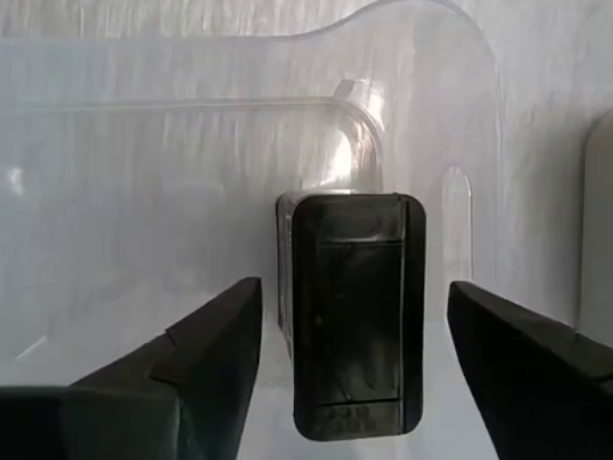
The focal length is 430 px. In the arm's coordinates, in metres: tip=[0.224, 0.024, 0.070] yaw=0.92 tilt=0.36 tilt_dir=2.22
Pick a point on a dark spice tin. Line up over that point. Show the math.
Dark spice tin: pixel (355, 313)
Where the gripper would land: (357, 296)
Gap right in the picture ~ -0.003 m
Gap up in the picture ~ -0.001 m
Picture right, in the arm's axes = (cos(yaw), sin(yaw)) = (cos(0.92), sin(0.92)) = (0.606, 0.796)
Picture up, in the arm's axes = (-sin(yaw), cos(yaw)) = (-0.796, 0.606)
Move = gap right * picture right + gap up * picture up = -0.003 * (0.606, 0.796) + (-0.001) * (-0.796, 0.606) = (-0.001, -0.003) m
New position = tip + move = (0.224, 0.024) + (-0.001, -0.003) = (0.223, 0.021) m
Distance to move = sqrt((-0.001)**2 + (-0.003)**2) = 0.003 m
Lined up before moving (within 0.02 m)? 0.003 < 0.02, so yes
